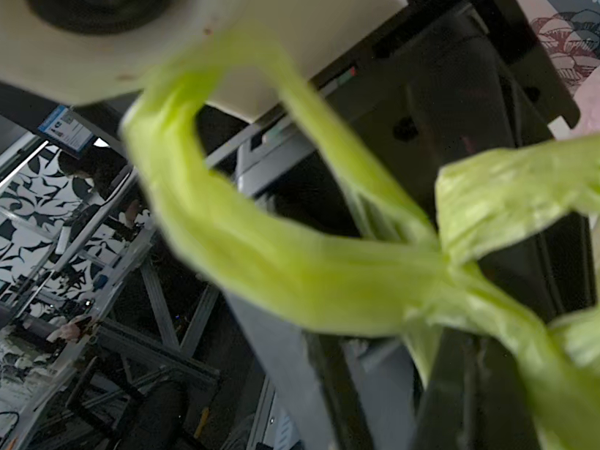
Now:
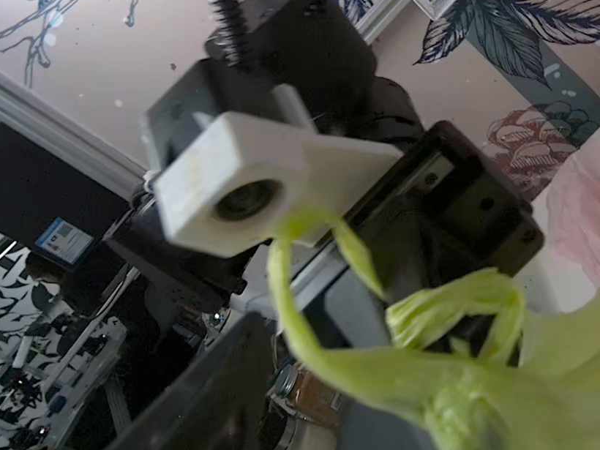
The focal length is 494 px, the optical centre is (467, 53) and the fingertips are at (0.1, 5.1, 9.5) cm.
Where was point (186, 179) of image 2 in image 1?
out of view
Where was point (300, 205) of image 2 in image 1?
[227, 32]
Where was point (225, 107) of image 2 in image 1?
out of view
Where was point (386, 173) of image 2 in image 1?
[381, 26]
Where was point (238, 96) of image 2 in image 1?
out of view
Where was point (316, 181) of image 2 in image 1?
out of view
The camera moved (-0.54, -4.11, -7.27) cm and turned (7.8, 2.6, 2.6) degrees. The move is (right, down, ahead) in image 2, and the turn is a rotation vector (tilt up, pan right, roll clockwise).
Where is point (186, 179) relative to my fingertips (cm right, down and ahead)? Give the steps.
Same point in image 1: out of view, so can't triangulate
Depth ≈ 13.8 cm
Right of the camera ≈ -7.9 cm
Down from the camera ≈ 3.3 cm
From the fingertips = (right, down, depth) − fingertips = (-7.9, 3.3, 13.8) − (0.1, 5.1, 9.5) = (-8.0, -1.8, 4.3) cm
If I closed now, would that point be between the fingertips? no
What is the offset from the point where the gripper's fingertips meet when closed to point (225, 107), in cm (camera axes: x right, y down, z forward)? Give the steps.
Same point in image 1: out of view, so can't triangulate
Depth ≈ 14.5 cm
Right of the camera = (x − centre x) × depth ÷ focal length = (225 − 467) × 14.5 ÷ 494 = -7.1 cm
Down from the camera = (y − centre y) × depth ÷ focal length = (107 − 53) × 14.5 ÷ 494 = 1.6 cm
From the fingertips = (right, down, depth) − fingertips = (-7.1, 1.6, 14.5) − (0.1, 5.1, 9.5) = (-7.2, -3.5, 5.0) cm
If I closed now, would that point be between the fingertips? no
